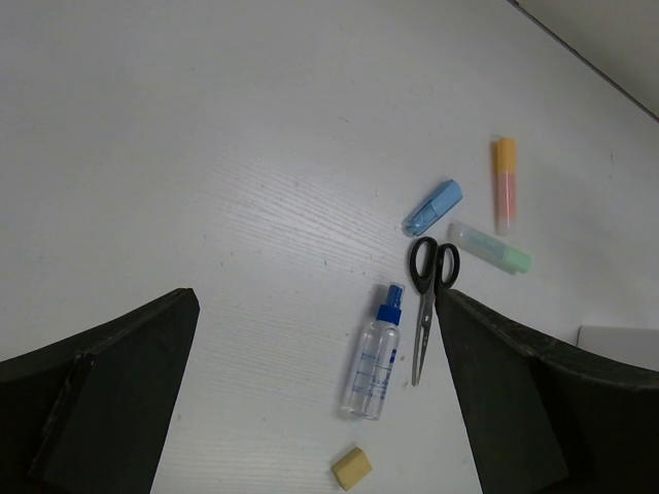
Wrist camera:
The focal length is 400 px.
point-to-point distance pixel column 138, row 268–pixel column 573, row 420 (cm)	31.5
pixel column 138, row 268 camera range (cm)	31.6
viewer distance to pixel column 489, row 362 (cm)	10.3
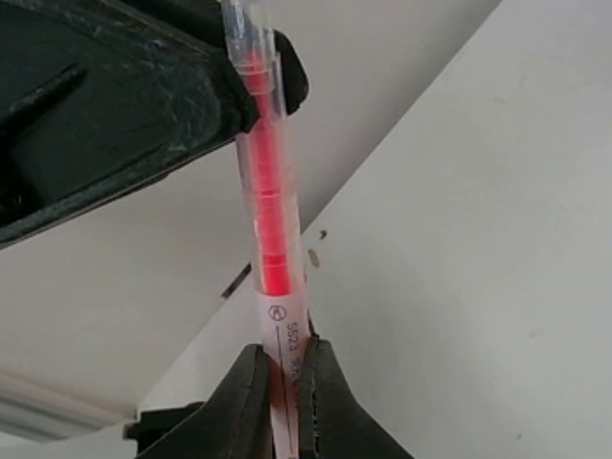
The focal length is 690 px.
point-to-point distance pixel column 503, row 212–pixel column 367, row 299 (cm)	14.0
pixel column 367, row 299 camera range (cm)	56.7
viewer distance to pixel column 231, row 342 (cm)	71.3
